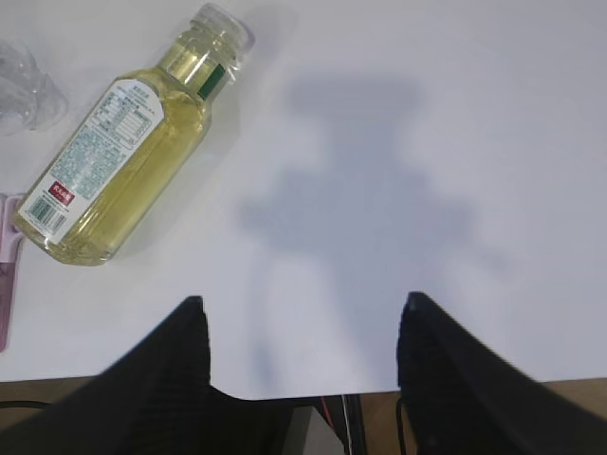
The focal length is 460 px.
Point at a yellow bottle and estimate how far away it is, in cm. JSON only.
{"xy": [89, 199], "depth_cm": 30.5}
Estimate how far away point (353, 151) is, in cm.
35.3
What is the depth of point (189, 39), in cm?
32.9
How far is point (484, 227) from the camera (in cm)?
33.6
